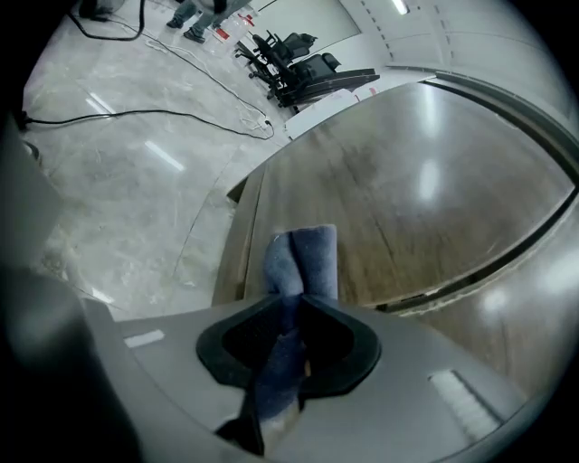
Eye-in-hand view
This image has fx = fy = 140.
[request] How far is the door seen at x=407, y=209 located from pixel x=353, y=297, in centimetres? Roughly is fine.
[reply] 9 centimetres.
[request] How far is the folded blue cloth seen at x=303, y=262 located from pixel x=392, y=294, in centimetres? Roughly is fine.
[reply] 8 centimetres.
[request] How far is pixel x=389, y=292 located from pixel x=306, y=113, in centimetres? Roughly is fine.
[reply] 179 centimetres.
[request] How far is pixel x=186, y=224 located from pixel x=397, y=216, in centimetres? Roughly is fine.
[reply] 45 centimetres.
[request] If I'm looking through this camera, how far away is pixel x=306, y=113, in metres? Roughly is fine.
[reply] 1.26 metres.
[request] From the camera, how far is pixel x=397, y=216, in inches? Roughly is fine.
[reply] 4 inches.
